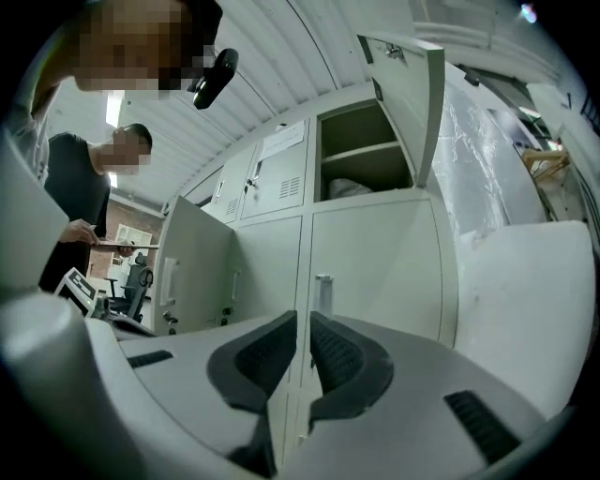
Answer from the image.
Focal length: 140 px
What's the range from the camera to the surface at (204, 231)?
approx. 36 centimeters
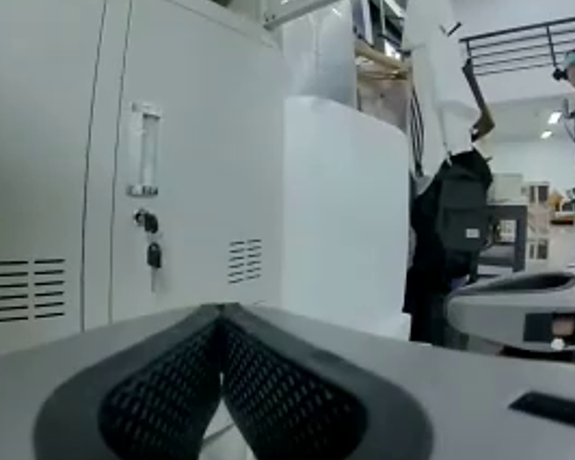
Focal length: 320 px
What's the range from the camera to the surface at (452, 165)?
approx. 122 centimeters
